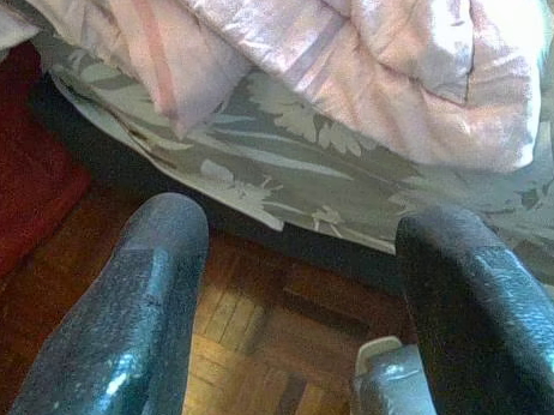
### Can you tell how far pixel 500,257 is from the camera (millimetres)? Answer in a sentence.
The distance between the lens and pixel 500,257 is 75mm.

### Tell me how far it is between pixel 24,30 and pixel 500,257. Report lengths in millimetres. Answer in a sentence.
Measured point to point, pixel 24,30 and pixel 500,257 are 396mm apart.

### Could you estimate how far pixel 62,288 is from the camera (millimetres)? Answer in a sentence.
From where the picture was taken, pixel 62,288 is about 712mm away.

